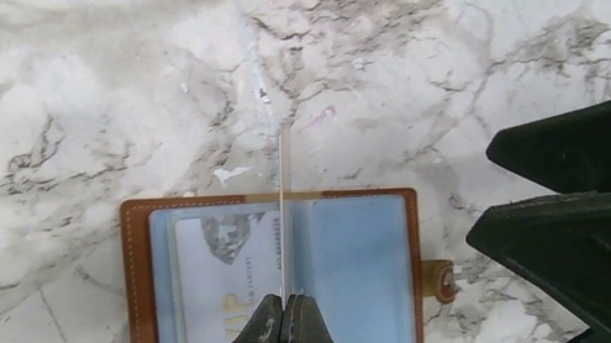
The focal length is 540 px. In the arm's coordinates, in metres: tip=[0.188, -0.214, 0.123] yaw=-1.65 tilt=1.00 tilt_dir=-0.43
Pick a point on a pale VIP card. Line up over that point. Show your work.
Pale VIP card: pixel (228, 246)
Spot straight below the gripper: (190, 288)
Error right in the image ≈ 0.018 m
Error up in the image ≈ 0.019 m
Image right, in the arm's axes = (cos(yaw), sin(yaw)) = (cos(-1.65), sin(-1.65)) = (-0.079, -0.997)
Image up, in the arm's axes = (-sin(yaw), cos(yaw)) = (0.997, -0.079)
Move = error right · image right + error up · image up = 0.018 · (-0.079, -0.997) + 0.019 · (0.997, -0.079) = (0.018, -0.019) m
Goal = tip + move = (0.188, -0.214) + (0.018, -0.019) = (0.206, -0.233) m
Distance to move = √(0.018² + (-0.019)²) = 0.026 m
Already lined up (within 0.02 m)? 0.026 ≥ 0.02, so no
